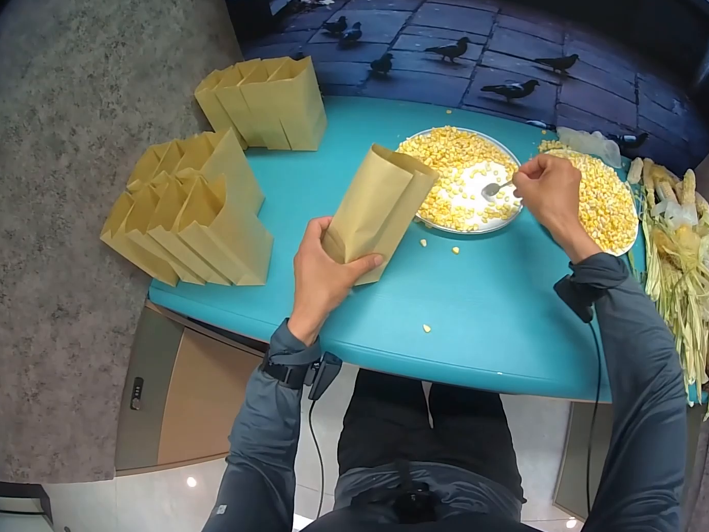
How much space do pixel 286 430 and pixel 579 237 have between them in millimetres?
459

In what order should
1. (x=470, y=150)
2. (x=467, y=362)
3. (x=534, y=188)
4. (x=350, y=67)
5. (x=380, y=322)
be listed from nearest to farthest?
(x=534, y=188) → (x=467, y=362) → (x=380, y=322) → (x=470, y=150) → (x=350, y=67)

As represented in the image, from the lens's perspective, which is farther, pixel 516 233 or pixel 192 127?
pixel 192 127

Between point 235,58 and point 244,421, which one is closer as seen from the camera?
point 244,421

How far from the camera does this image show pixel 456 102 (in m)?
0.61

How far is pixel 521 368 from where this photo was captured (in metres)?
0.39

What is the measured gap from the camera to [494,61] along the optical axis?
1.593ft

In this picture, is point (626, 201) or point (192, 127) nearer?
point (626, 201)

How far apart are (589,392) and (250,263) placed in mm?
546

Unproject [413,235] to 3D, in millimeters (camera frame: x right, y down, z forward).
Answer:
(95, -50, 507)

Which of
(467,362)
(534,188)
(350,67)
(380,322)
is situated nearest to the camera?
(534,188)

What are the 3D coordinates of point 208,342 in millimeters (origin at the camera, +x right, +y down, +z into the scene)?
(-399, 196, 768)

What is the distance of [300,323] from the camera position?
1.240 ft

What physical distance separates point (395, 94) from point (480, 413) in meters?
0.75

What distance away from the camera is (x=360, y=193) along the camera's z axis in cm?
37.4

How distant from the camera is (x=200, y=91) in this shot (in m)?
0.51

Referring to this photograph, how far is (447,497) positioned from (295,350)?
0.34 meters

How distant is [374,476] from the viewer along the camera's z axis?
46.8 centimetres

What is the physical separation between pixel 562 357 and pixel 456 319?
175 millimetres

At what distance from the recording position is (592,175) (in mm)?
428

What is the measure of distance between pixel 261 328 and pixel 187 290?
16.7 cm

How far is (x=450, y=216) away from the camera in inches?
19.41

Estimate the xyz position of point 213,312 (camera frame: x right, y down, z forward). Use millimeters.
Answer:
(-268, 82, 550)
